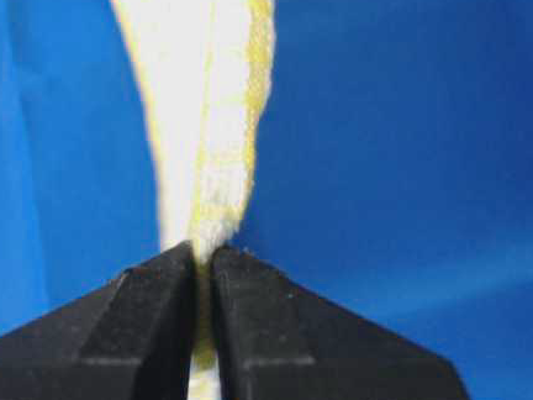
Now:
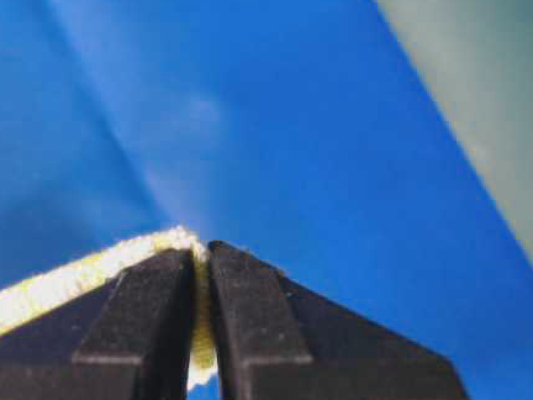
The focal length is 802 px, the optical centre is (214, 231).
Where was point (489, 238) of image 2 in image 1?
out of view
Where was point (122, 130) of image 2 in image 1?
out of view
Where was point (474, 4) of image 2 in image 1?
out of view
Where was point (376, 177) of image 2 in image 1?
out of view
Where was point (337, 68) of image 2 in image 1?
out of view
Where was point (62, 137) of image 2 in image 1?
out of view
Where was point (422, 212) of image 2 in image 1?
out of view
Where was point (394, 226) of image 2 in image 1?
out of view
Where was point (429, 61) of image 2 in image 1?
out of view
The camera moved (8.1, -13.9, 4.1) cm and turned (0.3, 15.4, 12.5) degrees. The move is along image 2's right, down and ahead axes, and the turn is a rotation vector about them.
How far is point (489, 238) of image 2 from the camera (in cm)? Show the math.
In image 1: out of view, so can't triangulate
Depth ≈ 30.8 cm
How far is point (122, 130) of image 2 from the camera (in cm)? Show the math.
In image 1: out of view, so can't triangulate
Depth ≈ 32.1 cm
